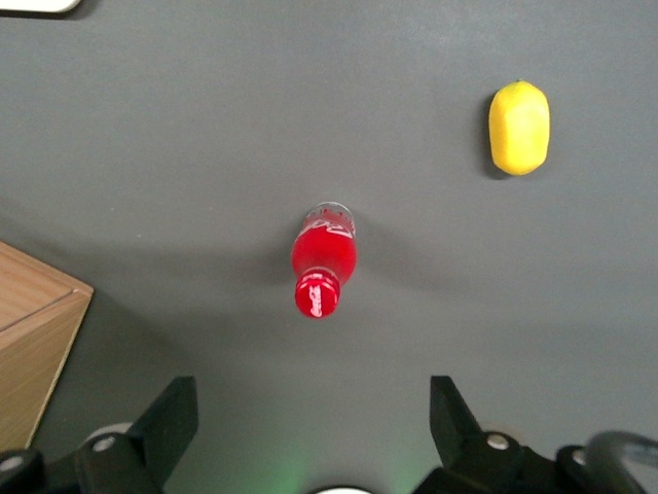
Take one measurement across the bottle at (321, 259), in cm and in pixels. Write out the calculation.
Physical span ≈ 4.9 cm
Opposite edges: (292, 259), (356, 259)
Span in the image = 356 - 292 = 64 px
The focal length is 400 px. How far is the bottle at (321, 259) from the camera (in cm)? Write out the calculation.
Depth = focal length · physical span / span in the image = 400 · 4.9 / 64 = 30.6 cm
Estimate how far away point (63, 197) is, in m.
0.41
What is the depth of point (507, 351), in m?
0.45
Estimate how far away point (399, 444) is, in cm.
48.9
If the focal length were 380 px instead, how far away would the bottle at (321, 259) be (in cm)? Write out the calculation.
Depth = focal length · physical span / span in the image = 380 · 4.9 / 64 = 29.1 cm
